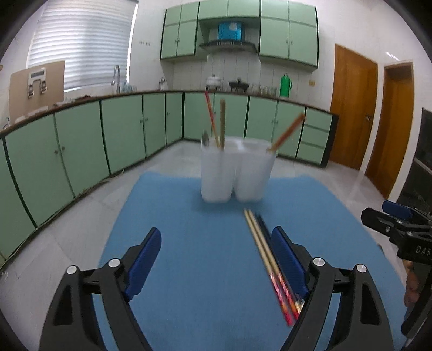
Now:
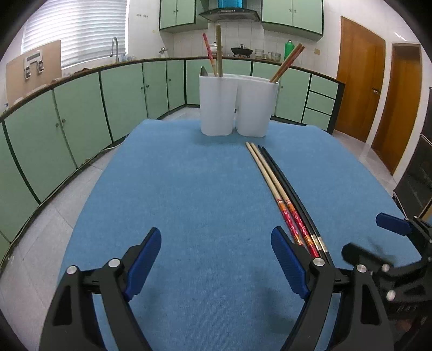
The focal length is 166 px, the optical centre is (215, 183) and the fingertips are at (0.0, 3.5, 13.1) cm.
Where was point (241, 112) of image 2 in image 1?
[240, 180]
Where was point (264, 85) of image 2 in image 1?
[263, 158]
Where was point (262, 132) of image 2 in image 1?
[259, 195]
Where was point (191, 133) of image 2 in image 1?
[192, 196]
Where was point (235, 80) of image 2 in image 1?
[236, 154]
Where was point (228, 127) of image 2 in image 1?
[227, 194]
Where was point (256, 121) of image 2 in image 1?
[254, 188]
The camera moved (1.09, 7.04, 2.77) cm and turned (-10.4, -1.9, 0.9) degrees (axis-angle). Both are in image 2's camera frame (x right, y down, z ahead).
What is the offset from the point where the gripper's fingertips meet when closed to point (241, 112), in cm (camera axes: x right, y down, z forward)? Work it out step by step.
Match in image 1: (240, 180)
Lens distortion: too large to triangulate
Depth by eye ~ 29.9 cm
Right of the camera ~ 5.0 cm
Down from the camera ~ -13.8 cm
Offset = (right, down, depth) - fingertips = (5.0, -13.8, 29.9) - (0.0, 3.5, 13.1) = (5.0, -17.3, 16.8) cm
Between the fingers? no
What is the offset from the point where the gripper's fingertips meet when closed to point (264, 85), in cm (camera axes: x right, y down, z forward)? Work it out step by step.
Match in image 1: (263, 158)
Lens distortion: too large to triangulate
Depth by eye ~ 24.7 cm
Right of the camera ~ 8.6 cm
Down from the camera ~ -17.3 cm
Offset = (right, down, depth) - fingertips = (8.6, -17.3, 24.7) - (0.0, 3.5, 13.1) = (8.6, -20.8, 11.6) cm
Between the fingers? no
